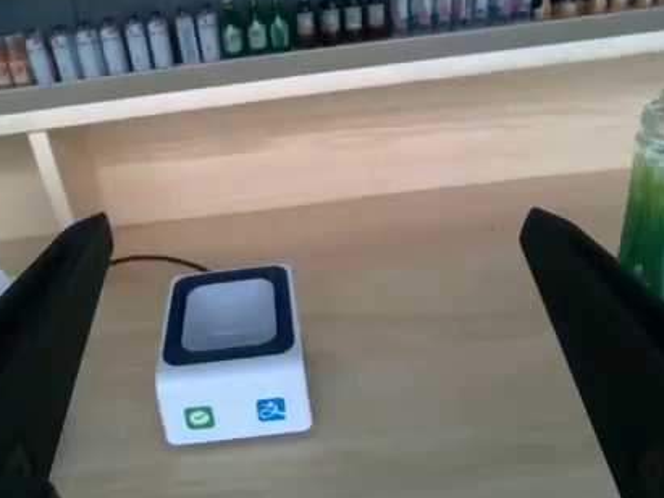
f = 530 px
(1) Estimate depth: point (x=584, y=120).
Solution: The camera is 0.58 m from point (x=584, y=120).
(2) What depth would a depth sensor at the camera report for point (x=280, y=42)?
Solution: Somewhere near 1.87 m.
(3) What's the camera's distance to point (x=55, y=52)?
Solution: Depth: 1.79 m.
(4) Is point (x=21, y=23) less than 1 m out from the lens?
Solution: no
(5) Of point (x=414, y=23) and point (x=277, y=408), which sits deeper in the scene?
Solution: Point (x=414, y=23) sits farther back.
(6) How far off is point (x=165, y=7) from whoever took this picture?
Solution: Approximately 1.89 m.
